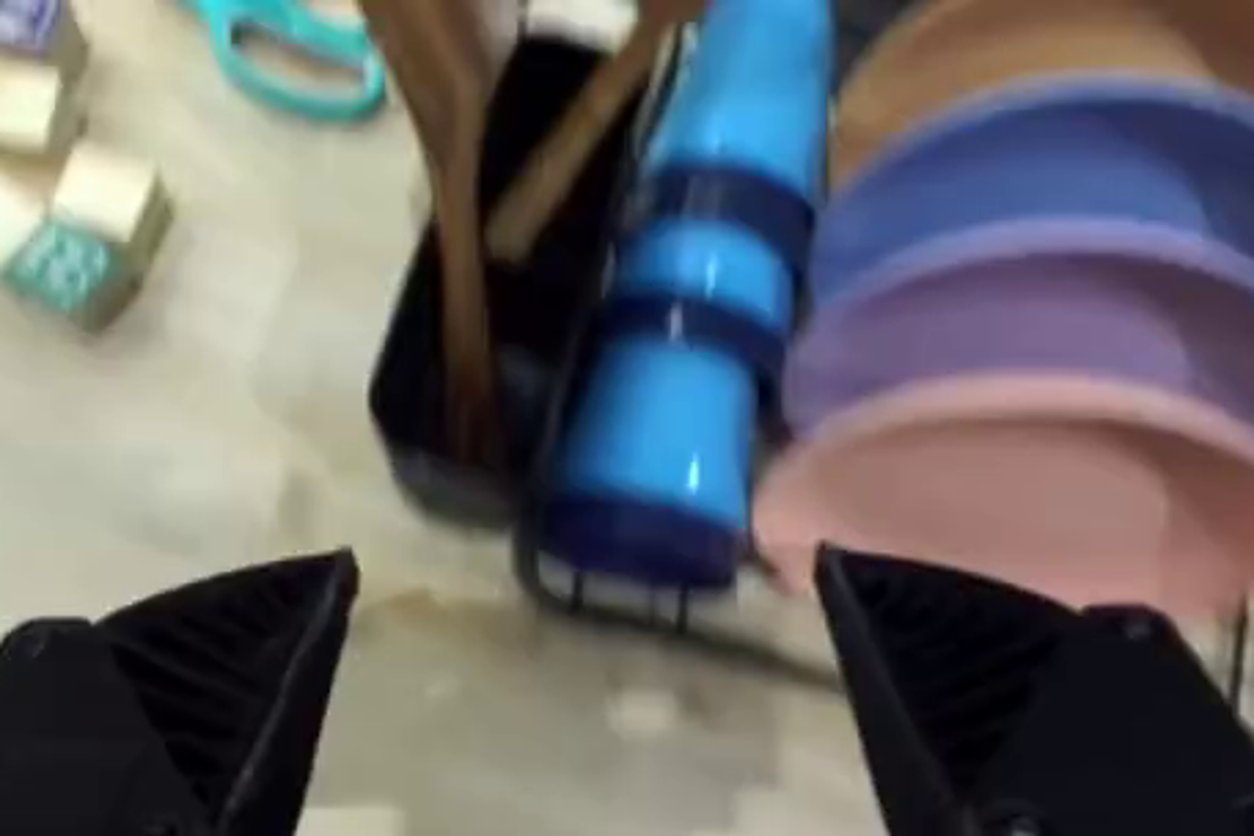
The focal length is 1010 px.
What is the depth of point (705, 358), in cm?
36.1
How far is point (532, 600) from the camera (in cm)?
41.9
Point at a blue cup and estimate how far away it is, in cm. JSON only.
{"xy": [650, 485], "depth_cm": 33.8}
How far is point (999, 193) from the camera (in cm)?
37.3
